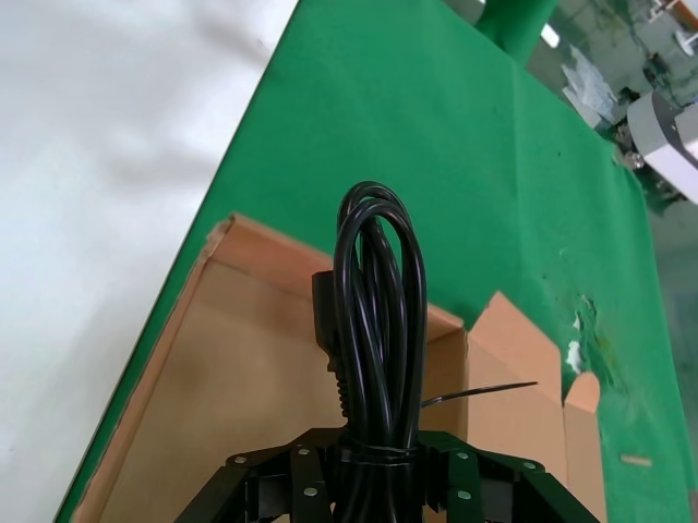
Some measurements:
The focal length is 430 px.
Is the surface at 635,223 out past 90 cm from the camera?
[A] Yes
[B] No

[B]

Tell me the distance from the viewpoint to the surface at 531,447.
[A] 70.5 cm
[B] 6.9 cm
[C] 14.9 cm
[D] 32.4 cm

[D]

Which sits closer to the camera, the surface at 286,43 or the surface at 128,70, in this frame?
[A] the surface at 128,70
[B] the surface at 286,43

[A]

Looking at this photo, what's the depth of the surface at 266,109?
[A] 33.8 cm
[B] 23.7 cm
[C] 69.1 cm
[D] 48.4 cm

[A]

